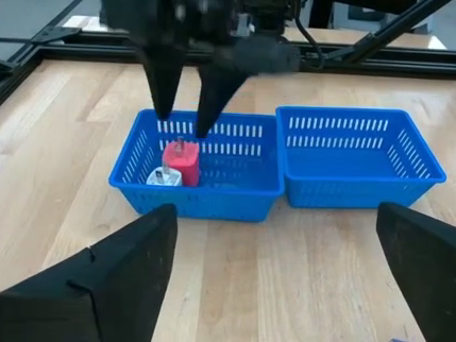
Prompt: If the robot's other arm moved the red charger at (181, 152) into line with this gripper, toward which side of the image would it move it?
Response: right

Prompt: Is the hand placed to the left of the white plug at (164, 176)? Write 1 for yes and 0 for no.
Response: 0

